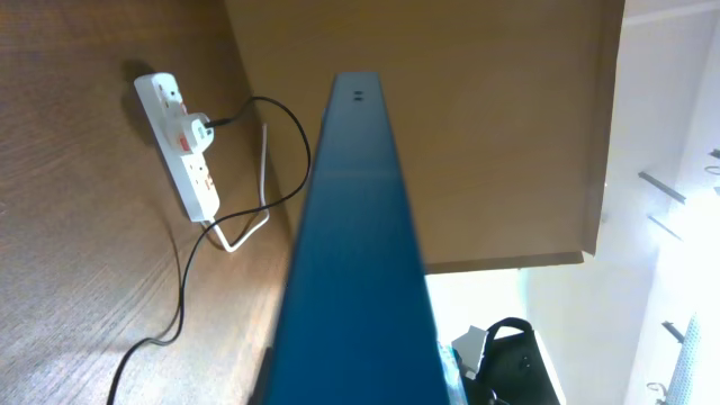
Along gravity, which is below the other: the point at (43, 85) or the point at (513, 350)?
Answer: The point at (43, 85).
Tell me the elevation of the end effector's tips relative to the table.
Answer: About 28.8 centimetres.
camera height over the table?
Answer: About 30.5 centimetres.
